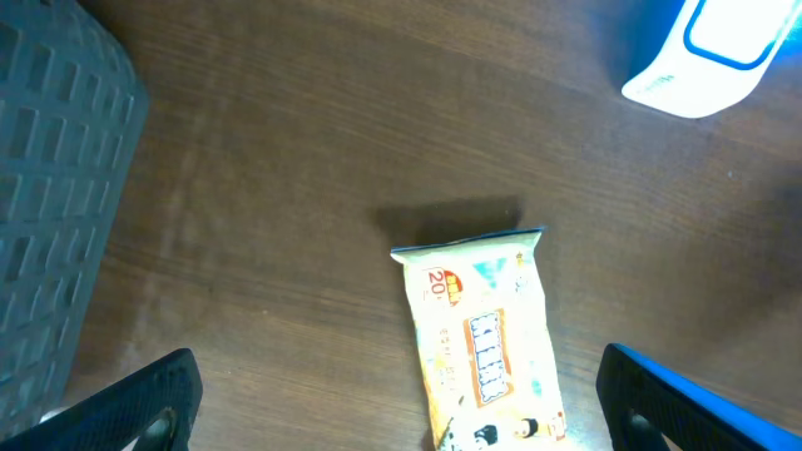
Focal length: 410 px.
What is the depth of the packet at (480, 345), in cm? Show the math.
True size: about 11.8 cm
Edge pixels: (420, 353), (548, 336)
Apparent size = sqrt((548 - 420)^2 + (353 - 336)^2) = 129 px
Depth = focal length * true size / apparent size = 410 * 11.8 / 129 = 37.5 cm
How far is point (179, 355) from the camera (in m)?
0.088
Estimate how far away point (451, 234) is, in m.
0.384
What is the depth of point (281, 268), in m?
0.371
